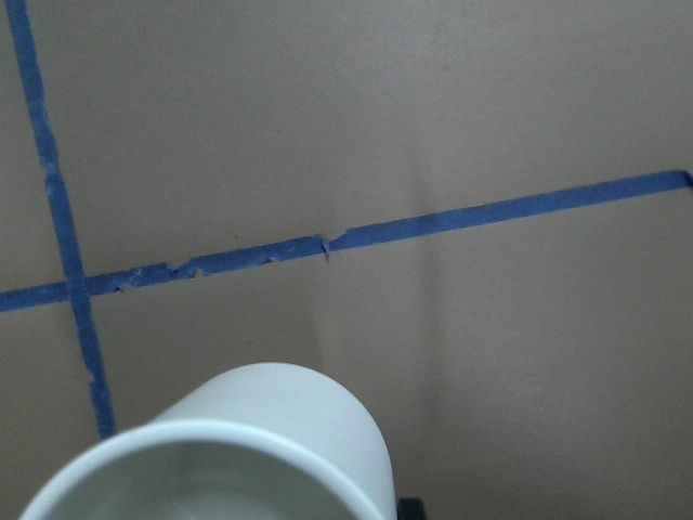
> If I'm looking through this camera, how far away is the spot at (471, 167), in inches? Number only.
9.6
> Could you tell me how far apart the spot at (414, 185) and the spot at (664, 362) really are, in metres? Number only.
0.152
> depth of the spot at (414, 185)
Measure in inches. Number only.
9.7
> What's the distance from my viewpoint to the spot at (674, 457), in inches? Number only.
9.8
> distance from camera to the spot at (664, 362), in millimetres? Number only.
248
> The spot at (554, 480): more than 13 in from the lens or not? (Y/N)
N
